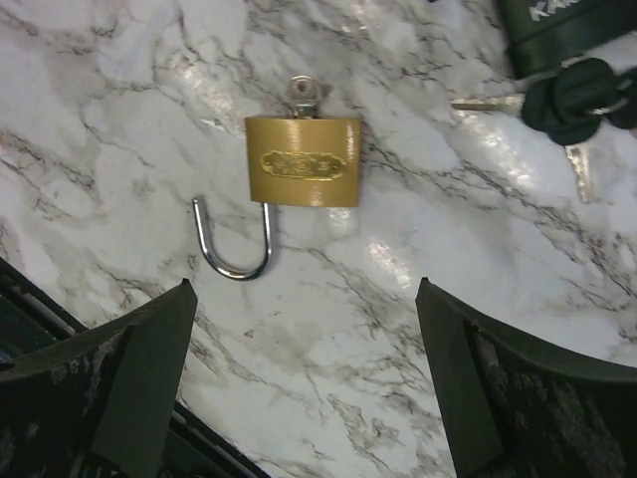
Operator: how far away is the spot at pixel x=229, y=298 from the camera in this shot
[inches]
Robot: 11.3 inches
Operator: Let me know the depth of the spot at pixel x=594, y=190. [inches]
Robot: 8.5 inches
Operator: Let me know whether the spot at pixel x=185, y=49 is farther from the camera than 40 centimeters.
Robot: nope
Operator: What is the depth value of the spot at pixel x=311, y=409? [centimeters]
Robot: 31.7 centimeters
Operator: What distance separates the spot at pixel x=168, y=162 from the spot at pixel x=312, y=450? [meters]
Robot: 0.262 meters
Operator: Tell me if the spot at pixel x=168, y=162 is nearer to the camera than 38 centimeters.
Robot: yep
